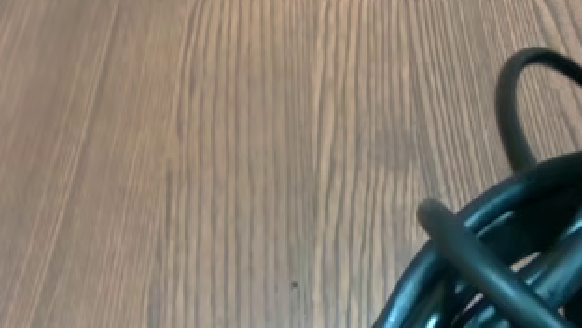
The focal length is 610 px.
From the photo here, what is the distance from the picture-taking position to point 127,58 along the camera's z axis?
56.7 cm

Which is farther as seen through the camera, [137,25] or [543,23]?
[137,25]

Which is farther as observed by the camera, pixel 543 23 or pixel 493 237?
pixel 543 23

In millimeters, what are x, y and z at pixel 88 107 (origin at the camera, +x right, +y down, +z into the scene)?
(-172, -47, 552)

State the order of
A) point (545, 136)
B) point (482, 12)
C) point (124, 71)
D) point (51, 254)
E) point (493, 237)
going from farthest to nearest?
point (124, 71) > point (51, 254) > point (482, 12) > point (545, 136) > point (493, 237)

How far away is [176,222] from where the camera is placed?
17.38 inches

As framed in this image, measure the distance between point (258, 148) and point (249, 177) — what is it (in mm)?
25

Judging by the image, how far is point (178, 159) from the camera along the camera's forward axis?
47.4 cm

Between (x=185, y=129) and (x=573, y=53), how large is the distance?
0.287 m

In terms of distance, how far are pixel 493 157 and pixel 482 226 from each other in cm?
29.8

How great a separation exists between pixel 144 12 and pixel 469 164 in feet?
1.188

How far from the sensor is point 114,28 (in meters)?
0.600

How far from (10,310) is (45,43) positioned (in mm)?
284

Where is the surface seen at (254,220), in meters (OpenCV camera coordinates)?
(-0.023, 0.039, 0.413)

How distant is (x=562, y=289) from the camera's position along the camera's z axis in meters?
0.070

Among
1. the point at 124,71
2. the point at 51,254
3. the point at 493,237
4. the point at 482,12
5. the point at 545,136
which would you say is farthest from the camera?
the point at 124,71

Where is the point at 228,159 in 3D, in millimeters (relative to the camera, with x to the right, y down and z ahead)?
(-44, -2, 453)

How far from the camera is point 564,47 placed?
0.385 metres

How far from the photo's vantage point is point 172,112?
50.5 centimetres

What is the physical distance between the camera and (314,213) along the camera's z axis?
39.7 centimetres

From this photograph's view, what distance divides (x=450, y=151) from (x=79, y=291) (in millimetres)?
278

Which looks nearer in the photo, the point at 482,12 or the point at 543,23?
the point at 543,23

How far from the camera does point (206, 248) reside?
418 millimetres
